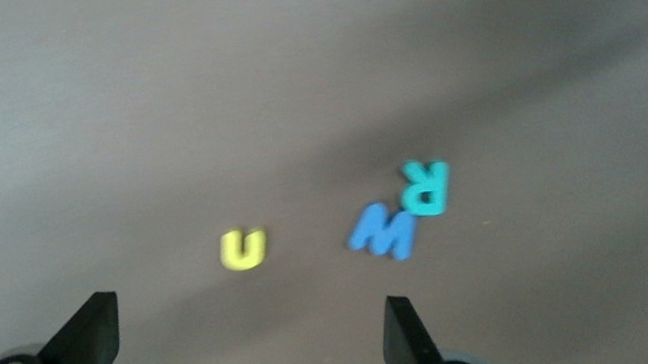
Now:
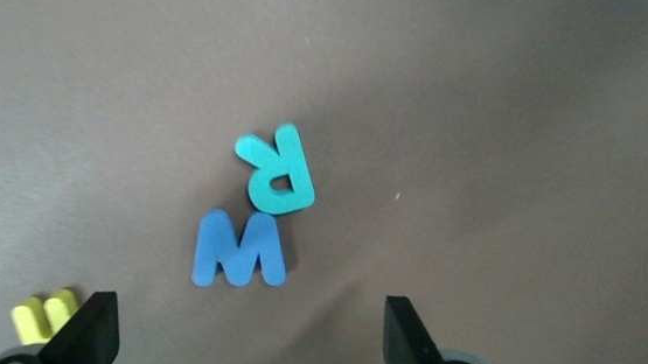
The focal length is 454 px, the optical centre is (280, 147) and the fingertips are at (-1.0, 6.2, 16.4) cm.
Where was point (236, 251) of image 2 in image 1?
[382, 232]
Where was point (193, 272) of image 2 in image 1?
[349, 239]
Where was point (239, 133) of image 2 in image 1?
[406, 158]
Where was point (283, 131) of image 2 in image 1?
[437, 165]
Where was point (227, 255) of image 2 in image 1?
[376, 232]
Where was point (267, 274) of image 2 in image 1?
[396, 251]
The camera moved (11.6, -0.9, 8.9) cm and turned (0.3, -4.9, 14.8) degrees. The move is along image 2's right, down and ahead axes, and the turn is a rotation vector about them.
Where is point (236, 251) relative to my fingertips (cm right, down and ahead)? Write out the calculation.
Match in image 1: (382, 232)
Lens distortion: small
Without the rotation = (382, 232) rotated by (-0.3, 4.9, -14.8) degrees = (443, 202)
Disparity in x = 443 − 236 = 207 px
Pixels from centre = 443 − 280 = 163 px
Depth = (focal length × move right − pixels from centre × move ahead) ÷ disparity = (454 × 11.6 − 163 × 8.9) ÷ 207 = (5266.4 − 1450.7) ÷ 207 = 3815.7 ÷ 207 = 18.4 cm
Right of the camera = (x − centre x) × depth ÷ focal length = (236 − 280) × 18.4 ÷ 454 = -1.8 cm
Down from the camera = (y − centre y) × depth ÷ focal length = (251 − 147) × 18.4 ÷ 454 = 4.2 cm
From the fingertips = (right, down, depth) − fingertips = (-1.8, 4.2, 18.4) − (-1.0, 6.2, 16.4) = (-0.8, -2.0, 2.0) cm
If I closed now, would that point be between the fingertips? no
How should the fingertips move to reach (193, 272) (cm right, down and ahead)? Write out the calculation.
Match in image 1: (349, 239)
Lens distortion: small
Without the rotation = (349, 239) rotated by (-0.3, 4.9, -14.8) degrees = (411, 217)
Disparity in x = 411 − 193 = 218 px
Pixels from centre = 411 − 280 = 131 px
Depth = (focal length × move right − pixels from centre × move ahead) ÷ disparity = (454 × 11.6 − 131 × 8.9) ÷ 218 = (5266.4 − 1165.9) ÷ 218 = 4100.5 ÷ 218 = 18.8 cm
Right of the camera = (x − centre x) × depth ÷ focal length = (193 − 280) × 18.8 ÷ 454 = -3.6 cm
Down from the camera = (y − centre y) × depth ÷ focal length = (272 − 147) × 18.8 ÷ 454 = 5.2 cm
From the fingertips = (right, down, depth) − fingertips = (-3.6, 5.2, 18.8) − (-1.0, 6.2, 16.4) = (-2.6, -1.0, 2.4) cm
If I closed now, would that point be between the fingertips? no
